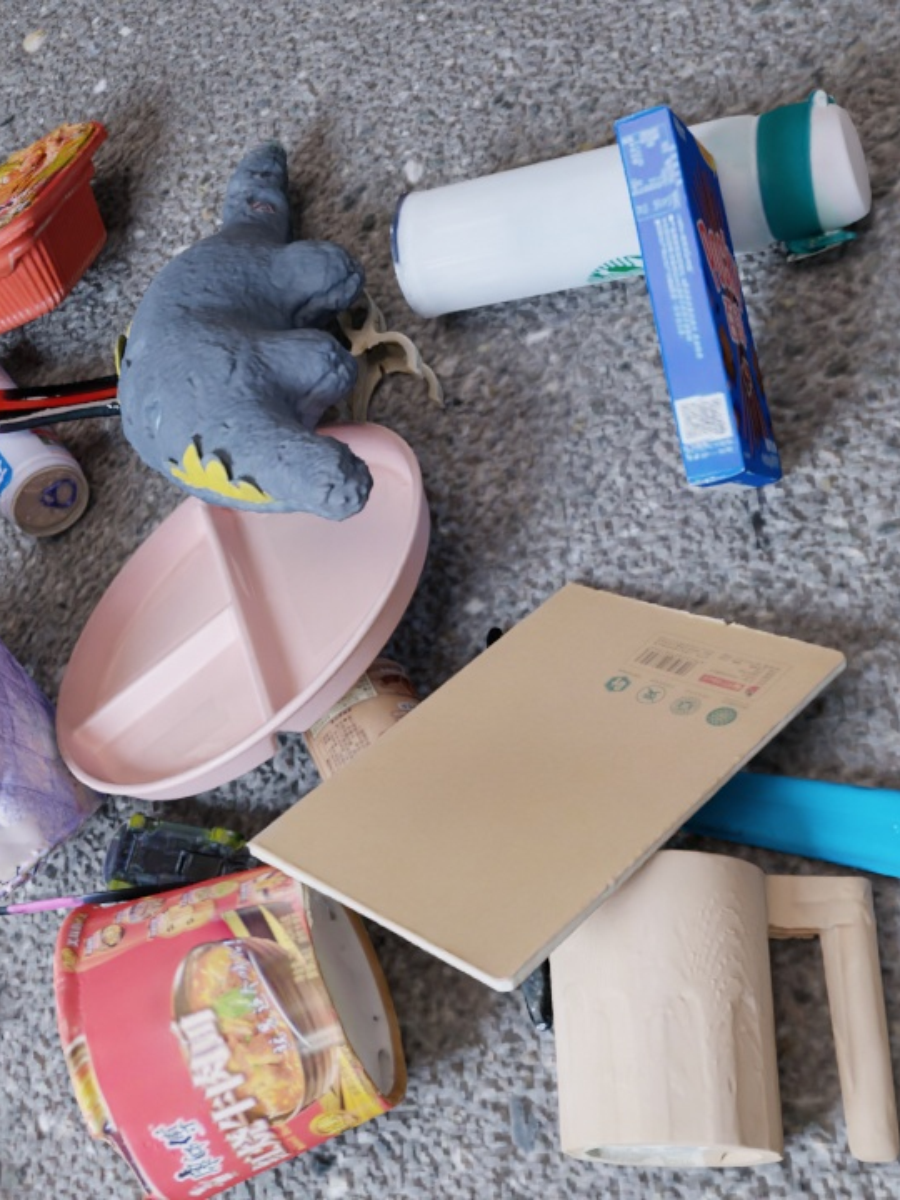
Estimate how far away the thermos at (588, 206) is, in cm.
75.5
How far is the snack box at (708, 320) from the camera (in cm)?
66.2
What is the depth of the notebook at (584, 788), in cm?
61.9
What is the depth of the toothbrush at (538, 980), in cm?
67.5
